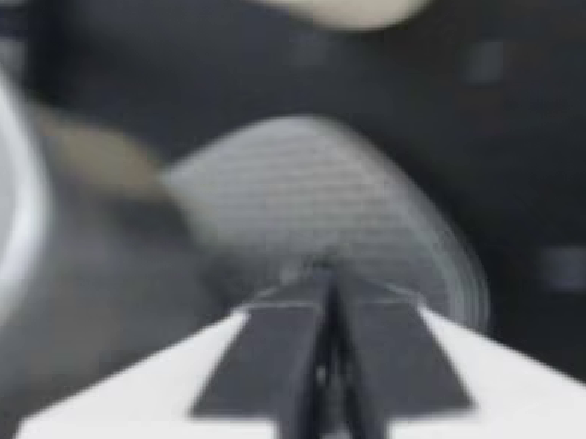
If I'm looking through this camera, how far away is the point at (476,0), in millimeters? 428
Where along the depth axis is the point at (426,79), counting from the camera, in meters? 0.437
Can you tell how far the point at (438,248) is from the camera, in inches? 16.0
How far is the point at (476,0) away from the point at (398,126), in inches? 2.6
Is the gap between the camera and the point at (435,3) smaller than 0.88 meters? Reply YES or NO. YES.
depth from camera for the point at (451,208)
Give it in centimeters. 43.0
